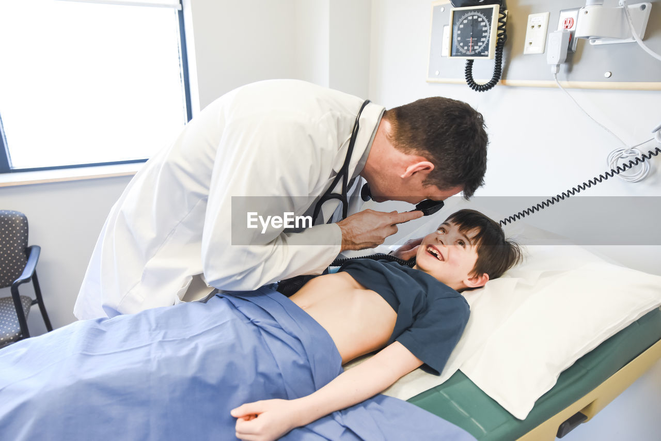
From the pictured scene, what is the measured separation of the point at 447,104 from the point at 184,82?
2053 millimetres

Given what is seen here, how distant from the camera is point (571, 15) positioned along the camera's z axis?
1.25 metres

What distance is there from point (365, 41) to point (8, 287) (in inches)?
90.9

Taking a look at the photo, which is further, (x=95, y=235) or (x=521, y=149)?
(x=95, y=235)

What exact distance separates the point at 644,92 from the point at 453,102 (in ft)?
1.95

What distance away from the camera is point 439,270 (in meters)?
1.33

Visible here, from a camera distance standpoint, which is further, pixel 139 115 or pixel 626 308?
pixel 139 115

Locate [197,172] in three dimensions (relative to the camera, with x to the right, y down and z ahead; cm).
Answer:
(-36, -13, 109)

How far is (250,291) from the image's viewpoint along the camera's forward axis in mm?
1125

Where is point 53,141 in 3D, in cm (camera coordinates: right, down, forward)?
(-165, -47, 242)

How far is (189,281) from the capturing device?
3.77 feet

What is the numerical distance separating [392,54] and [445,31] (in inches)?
17.4

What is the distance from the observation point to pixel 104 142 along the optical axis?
2541 mm

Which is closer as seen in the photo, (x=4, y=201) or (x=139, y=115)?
(x=4, y=201)

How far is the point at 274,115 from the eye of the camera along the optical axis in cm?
96

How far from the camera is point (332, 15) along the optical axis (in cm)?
214

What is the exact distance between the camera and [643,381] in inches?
49.6

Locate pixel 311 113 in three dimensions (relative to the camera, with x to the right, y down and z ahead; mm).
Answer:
(-47, -265, 1006)

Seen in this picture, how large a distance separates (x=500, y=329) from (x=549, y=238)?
0.53 m

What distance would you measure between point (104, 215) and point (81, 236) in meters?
0.17

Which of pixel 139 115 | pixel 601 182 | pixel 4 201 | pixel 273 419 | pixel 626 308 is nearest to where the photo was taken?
pixel 273 419

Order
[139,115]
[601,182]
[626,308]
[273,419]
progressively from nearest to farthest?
[273,419], [626,308], [601,182], [139,115]

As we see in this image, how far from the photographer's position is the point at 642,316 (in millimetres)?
1166
